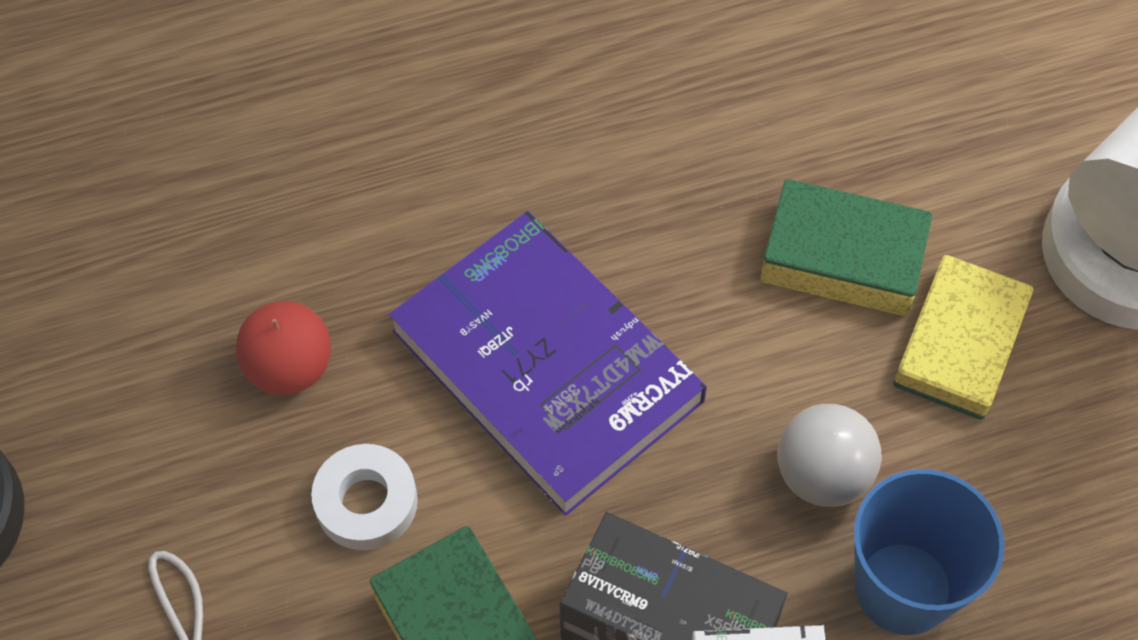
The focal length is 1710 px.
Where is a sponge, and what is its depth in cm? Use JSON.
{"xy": [846, 247], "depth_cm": 117.9}
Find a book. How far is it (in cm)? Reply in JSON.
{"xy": [548, 361], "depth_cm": 114.9}
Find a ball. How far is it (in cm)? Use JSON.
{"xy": [829, 455], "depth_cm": 107.5}
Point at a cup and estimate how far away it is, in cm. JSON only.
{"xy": [924, 549], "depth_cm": 110.7}
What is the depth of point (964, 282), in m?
1.177
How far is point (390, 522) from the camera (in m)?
1.103
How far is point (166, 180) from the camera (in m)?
1.249
